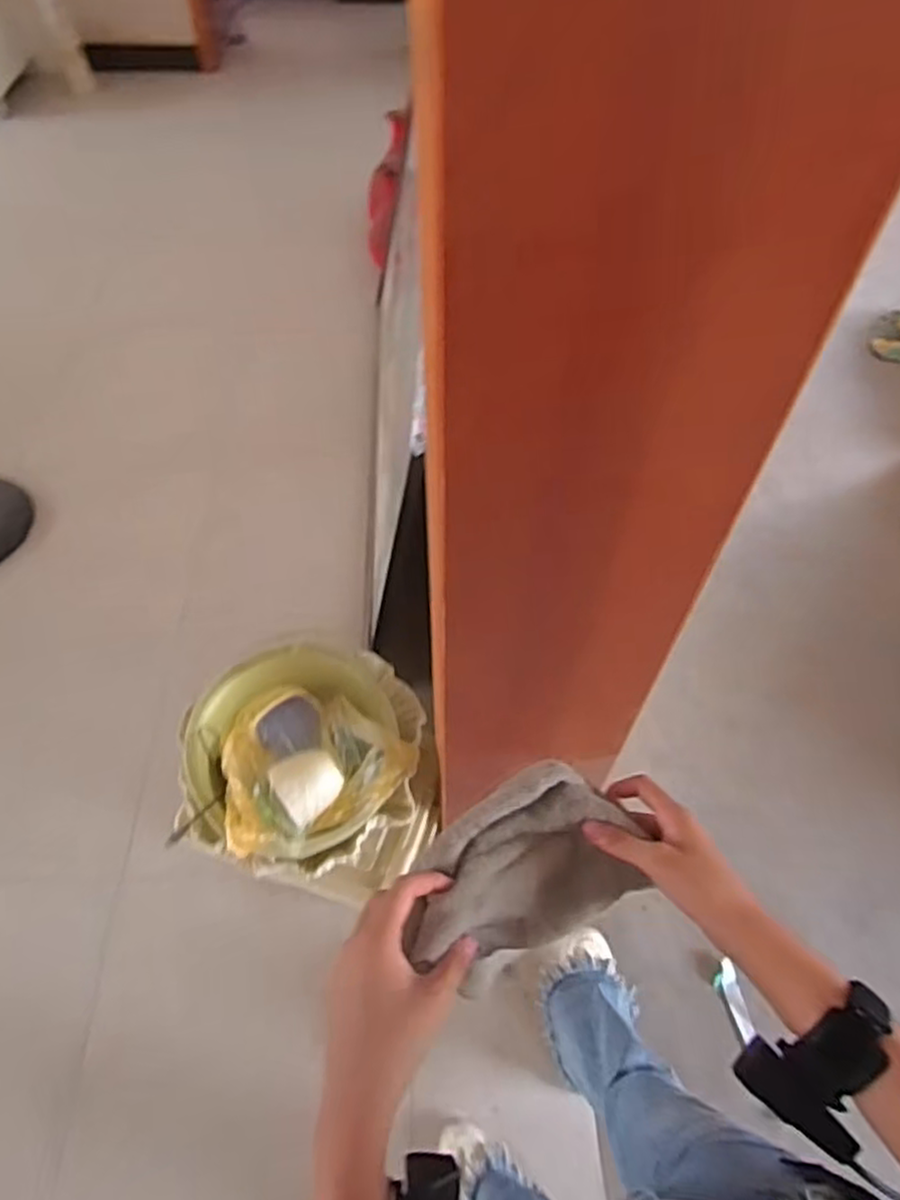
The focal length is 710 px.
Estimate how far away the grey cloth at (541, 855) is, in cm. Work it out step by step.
Edge pixels: (403, 952), (636, 817)
Real size ≈ 19.5 cm
Size in the image = √((636 − 403)² + (952 − 817)²) = 269 px
Depth = focal length × real size / size in the image = 710 × 19.5 / 269 = 51.5 cm
